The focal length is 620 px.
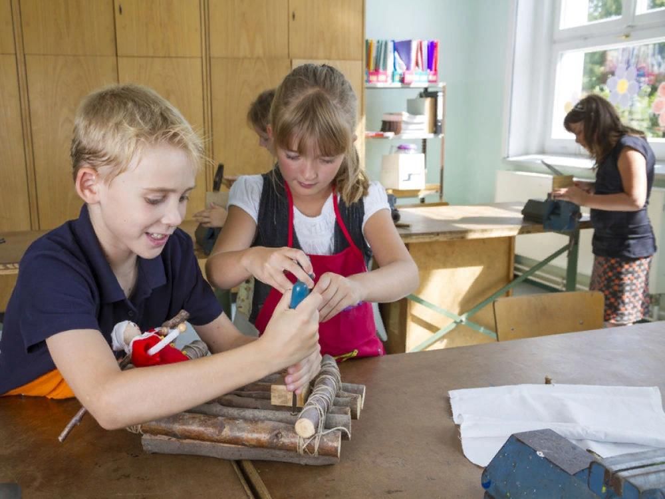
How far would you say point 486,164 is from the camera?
19.0ft

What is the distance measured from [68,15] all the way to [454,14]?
331 cm

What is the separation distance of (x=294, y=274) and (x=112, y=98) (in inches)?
19.4

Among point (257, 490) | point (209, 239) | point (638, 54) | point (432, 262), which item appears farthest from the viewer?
point (638, 54)

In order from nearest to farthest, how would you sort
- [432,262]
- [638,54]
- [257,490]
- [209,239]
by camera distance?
[257,490]
[209,239]
[432,262]
[638,54]

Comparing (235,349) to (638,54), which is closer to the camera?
(235,349)

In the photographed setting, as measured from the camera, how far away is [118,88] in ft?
3.83

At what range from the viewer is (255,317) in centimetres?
189

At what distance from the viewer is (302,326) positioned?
1.05m

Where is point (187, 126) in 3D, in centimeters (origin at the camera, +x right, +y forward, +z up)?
(-28, 118, 24)

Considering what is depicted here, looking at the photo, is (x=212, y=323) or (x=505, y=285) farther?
(x=505, y=285)

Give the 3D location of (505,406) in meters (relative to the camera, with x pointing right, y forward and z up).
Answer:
(0.35, 1.24, -0.31)

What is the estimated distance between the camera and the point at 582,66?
16.5ft

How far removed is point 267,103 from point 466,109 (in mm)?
3676

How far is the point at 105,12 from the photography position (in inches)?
172

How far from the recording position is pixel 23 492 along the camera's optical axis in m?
0.95

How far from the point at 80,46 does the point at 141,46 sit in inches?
16.4

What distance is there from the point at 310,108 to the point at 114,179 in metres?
0.61

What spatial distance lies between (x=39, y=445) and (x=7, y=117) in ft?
12.8

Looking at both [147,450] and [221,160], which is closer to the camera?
[147,450]

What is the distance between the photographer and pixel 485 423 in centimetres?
116

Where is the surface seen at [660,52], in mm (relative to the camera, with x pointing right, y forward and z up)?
(2286, 4297, 1376)

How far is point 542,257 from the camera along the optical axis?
4996mm
